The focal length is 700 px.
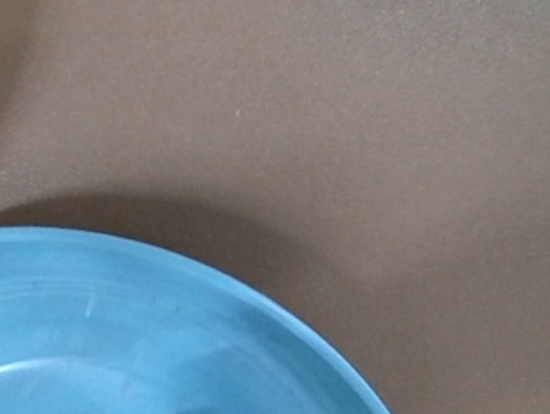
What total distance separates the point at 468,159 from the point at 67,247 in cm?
10.1

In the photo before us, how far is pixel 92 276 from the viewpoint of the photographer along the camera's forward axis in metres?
0.170

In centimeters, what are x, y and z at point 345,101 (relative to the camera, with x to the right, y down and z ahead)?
(1.7, -2.6, 17.6)

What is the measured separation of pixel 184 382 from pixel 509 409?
87mm

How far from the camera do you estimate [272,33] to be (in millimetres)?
173

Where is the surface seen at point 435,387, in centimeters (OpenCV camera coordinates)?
(4.2, 4.8, 18.8)

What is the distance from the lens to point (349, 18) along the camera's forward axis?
0.173 m

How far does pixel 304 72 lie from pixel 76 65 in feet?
0.189

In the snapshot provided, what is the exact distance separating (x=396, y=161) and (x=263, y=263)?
0.140 ft

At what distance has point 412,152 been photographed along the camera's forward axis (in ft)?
0.584

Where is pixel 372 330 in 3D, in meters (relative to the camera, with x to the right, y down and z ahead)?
(0.025, 0.032, 0.185)

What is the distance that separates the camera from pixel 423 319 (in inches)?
7.28

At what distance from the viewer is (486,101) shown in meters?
0.176

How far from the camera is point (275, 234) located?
18.1 cm

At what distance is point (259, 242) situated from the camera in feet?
0.594

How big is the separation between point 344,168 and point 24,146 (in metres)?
0.083

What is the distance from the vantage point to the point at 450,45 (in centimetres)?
17.4
